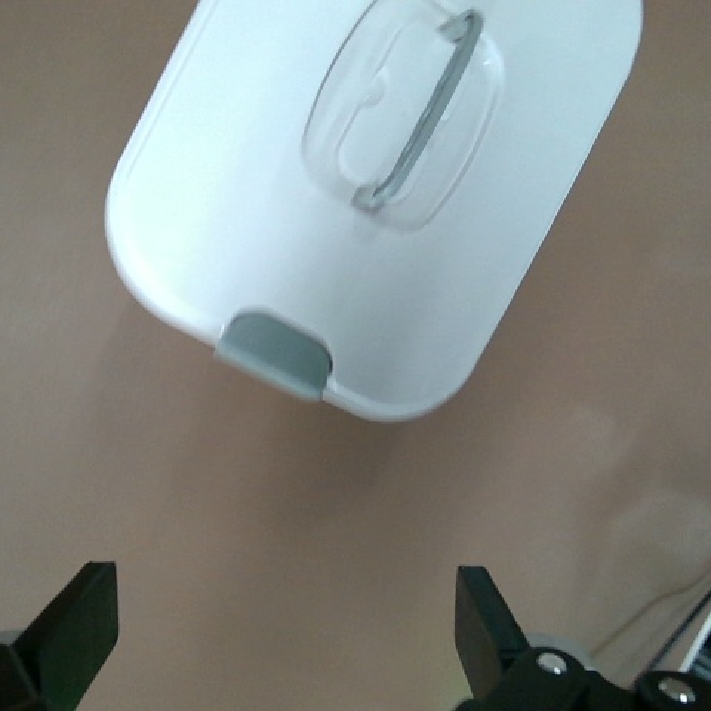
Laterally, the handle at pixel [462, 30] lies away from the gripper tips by 3.6 in to the right.
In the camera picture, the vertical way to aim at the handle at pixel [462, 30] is up.
